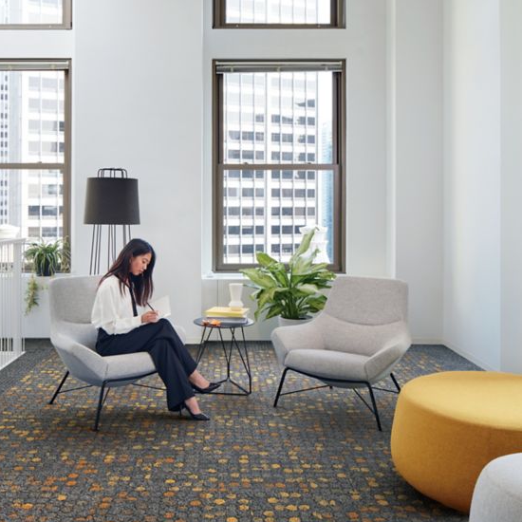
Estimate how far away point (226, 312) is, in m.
5.156
